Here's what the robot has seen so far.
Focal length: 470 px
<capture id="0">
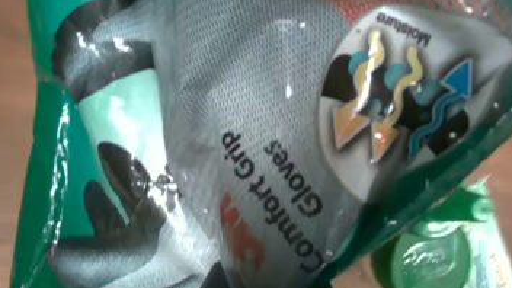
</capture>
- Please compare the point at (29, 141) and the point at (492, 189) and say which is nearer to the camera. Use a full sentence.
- Comparing the point at (29, 141) and the point at (492, 189), the smaller distance from the camera belongs to the point at (29, 141).
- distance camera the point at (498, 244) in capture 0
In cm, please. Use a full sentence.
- The camera is separated from the point at (498, 244) in capture 0 by 40.0 centimeters.
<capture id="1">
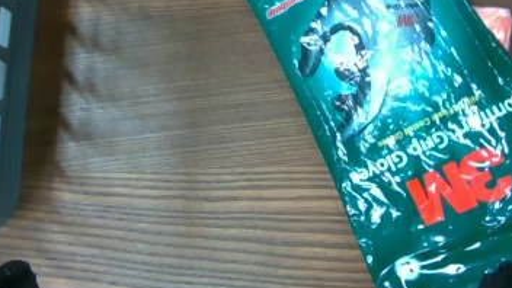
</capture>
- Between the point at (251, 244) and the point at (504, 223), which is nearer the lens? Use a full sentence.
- Of the point at (504, 223) and the point at (251, 244), the camera is closer to the point at (504, 223).
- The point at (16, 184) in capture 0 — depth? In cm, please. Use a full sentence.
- The camera is separated from the point at (16, 184) in capture 0 by 31.7 centimeters.
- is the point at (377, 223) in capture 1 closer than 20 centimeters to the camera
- no
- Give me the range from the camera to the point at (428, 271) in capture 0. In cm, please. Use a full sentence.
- In camera coordinates, the point at (428, 271) in capture 0 has a depth of 31.5 centimeters.
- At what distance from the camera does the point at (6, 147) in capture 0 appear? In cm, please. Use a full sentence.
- Looking through the camera, the point at (6, 147) in capture 0 is about 31.5 centimeters away.
